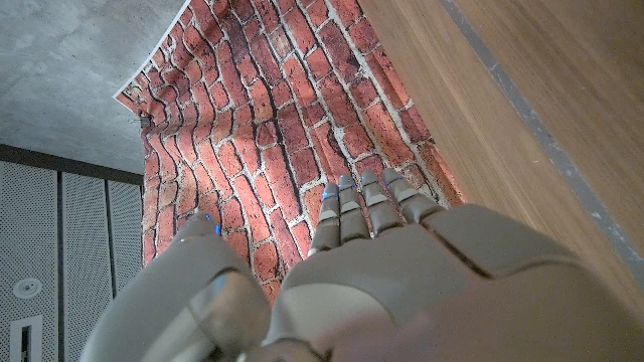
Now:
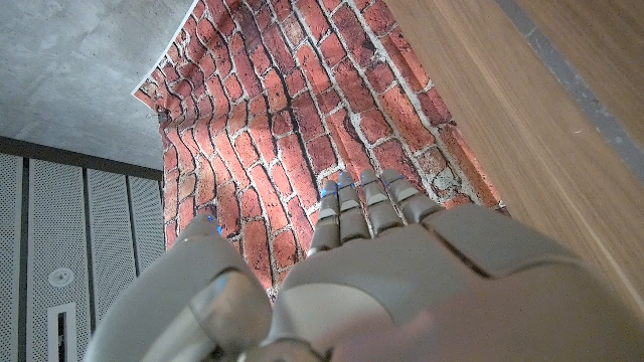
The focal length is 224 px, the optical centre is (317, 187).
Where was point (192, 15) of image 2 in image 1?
[179, 22]
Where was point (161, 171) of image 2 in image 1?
[142, 176]
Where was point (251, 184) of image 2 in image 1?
[233, 194]
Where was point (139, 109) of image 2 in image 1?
[121, 112]
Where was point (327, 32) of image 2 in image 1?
[313, 47]
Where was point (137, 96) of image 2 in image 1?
[119, 99]
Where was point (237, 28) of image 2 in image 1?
[225, 37]
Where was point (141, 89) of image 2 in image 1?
[123, 93]
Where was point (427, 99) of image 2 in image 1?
[407, 116]
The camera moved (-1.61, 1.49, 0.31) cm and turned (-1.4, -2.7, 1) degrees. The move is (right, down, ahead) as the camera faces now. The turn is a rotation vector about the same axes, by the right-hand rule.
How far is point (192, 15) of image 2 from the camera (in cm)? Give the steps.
Match in image 1: (179, 22)
Lens distortion: small, but non-square pixels can throw off triangulation
Depth by eye ≈ 80.1 cm
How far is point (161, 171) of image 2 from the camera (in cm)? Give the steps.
Match in image 1: (142, 176)
Lens distortion: small
Corrected for the turn = (142, 176) rotated by (1.4, 2.7, -1) degrees = (158, 174)
Disparity in x = 158 - 161 = -3 px, too small to triangulate
Depth by eye ≈ 160.3 cm
